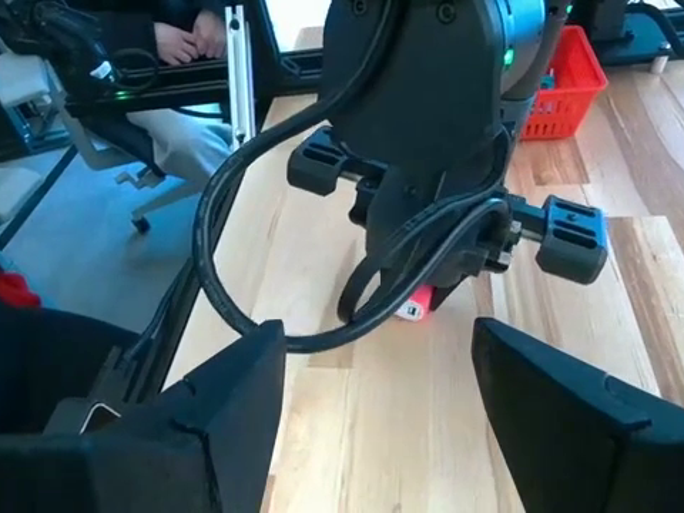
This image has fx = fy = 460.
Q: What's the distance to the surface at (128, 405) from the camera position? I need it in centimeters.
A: 29.9
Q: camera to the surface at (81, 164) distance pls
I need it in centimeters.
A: 215.2
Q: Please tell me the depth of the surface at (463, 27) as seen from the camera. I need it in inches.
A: 5.3
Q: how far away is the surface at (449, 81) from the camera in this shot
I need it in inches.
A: 5.6
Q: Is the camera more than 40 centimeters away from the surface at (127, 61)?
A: yes
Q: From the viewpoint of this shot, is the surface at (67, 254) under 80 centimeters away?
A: no
